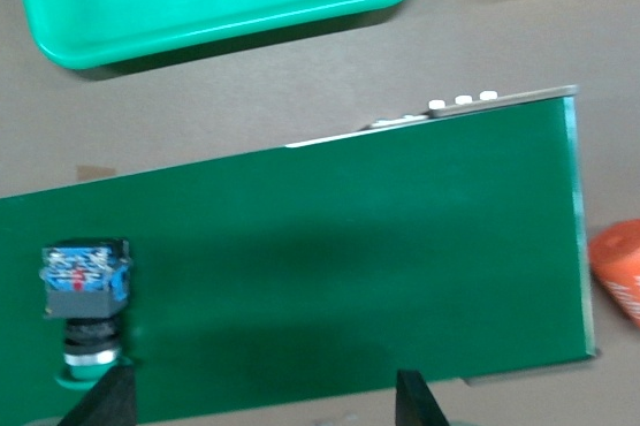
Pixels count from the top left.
How far to the side of the end effector does the green tray at (113, 0) lie? Use inches.
=> Left 4.5 inches.
Say the depth of the green tray at (113, 0). Use inches.
=> 11.9 inches.
In the gripper's own frame, what's the up/down move from the current aim to the green tray at (113, 0)? Use inches.
=> Up 7.5 inches.
